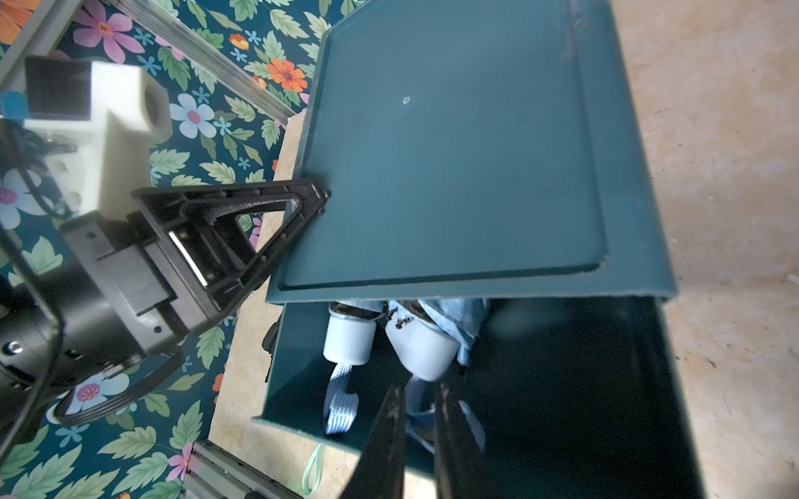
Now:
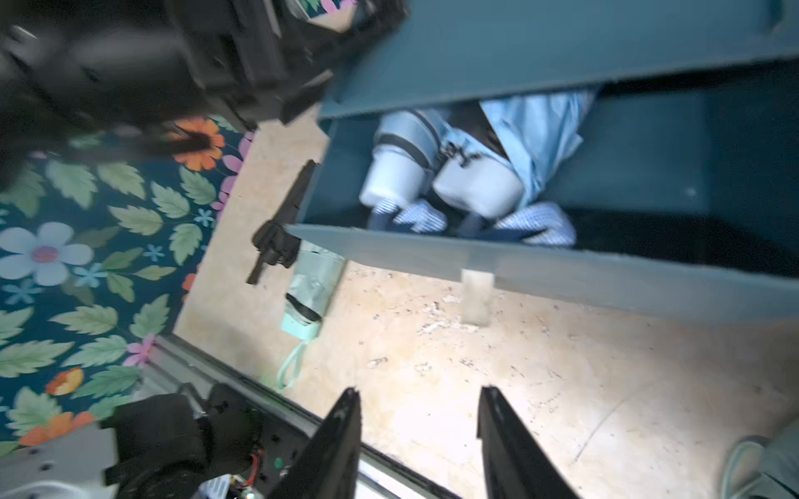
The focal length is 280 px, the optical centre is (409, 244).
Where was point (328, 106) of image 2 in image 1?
[274, 291]
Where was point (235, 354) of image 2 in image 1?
[263, 458]
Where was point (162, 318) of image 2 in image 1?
[198, 424]
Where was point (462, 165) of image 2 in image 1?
[398, 326]
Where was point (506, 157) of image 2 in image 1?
[432, 321]
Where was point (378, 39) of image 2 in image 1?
[304, 228]
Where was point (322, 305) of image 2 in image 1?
hidden
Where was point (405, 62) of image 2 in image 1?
[326, 252]
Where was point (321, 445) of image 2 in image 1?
on the gripper
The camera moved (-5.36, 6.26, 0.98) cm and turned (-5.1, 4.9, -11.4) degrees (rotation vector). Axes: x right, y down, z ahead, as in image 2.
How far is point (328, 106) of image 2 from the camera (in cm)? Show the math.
Same point in image 1: (274, 291)
Lens distortion: small, but non-square pixels can throw off triangulation
Depth ≈ 14.7 cm
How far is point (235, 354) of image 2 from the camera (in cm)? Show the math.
Same point in image 1: (263, 458)
Lens distortion: small, but non-square pixels can throw off triangulation
Depth ≈ 43.7 cm
